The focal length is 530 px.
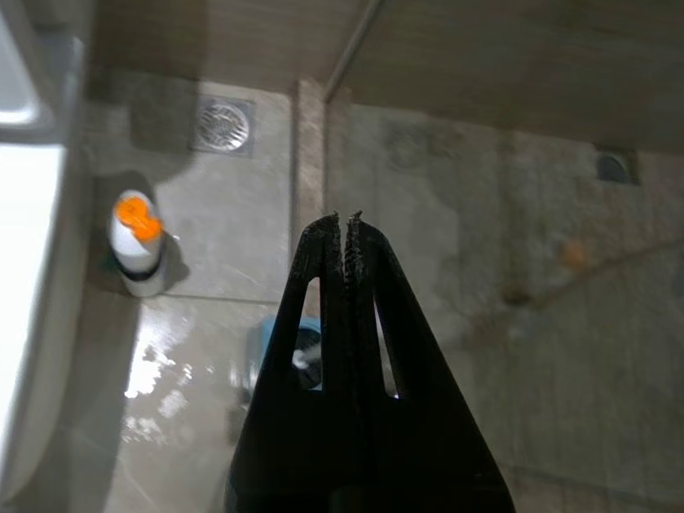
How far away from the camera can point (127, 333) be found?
0.72 m

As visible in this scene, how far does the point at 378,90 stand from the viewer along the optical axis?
34.41 inches

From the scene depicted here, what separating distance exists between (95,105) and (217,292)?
0.35 meters

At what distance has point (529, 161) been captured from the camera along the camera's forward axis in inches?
40.44

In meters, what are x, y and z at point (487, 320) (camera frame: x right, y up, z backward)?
(0.235, -0.108, -0.906)

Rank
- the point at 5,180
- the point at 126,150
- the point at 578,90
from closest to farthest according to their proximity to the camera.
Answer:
the point at 5,180, the point at 126,150, the point at 578,90

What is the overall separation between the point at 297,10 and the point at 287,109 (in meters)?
0.21

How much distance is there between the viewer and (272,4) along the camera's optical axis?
70.3 centimetres

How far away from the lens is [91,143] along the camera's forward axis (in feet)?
2.53

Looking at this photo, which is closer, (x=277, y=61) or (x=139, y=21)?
(x=139, y=21)

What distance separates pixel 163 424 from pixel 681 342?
0.93 meters

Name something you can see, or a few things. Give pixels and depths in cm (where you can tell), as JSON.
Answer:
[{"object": "holder", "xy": [264, 338]}, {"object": "orange cap", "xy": [138, 217], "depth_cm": 50.9}]

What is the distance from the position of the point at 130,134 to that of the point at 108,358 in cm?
34.5

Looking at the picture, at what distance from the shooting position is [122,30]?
732 millimetres

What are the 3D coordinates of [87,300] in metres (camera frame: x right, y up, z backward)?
(-0.367, -0.063, -0.718)

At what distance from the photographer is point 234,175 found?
0.84 meters

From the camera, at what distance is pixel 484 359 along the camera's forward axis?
2.898ft

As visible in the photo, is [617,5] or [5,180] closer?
[5,180]
